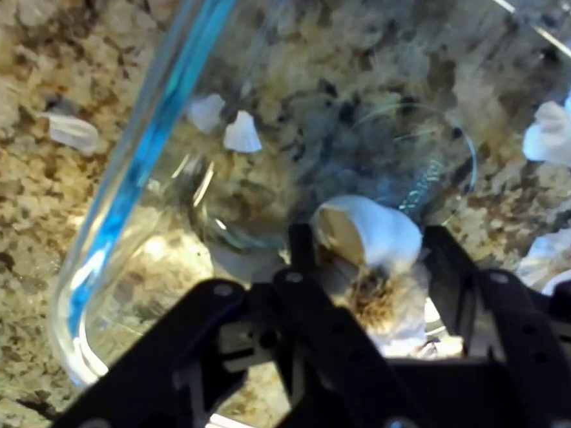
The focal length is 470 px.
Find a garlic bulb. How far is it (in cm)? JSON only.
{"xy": [367, 232], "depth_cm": 14.5}
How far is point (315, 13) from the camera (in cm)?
14.3
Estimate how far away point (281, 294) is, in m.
0.12
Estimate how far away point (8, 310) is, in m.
0.19
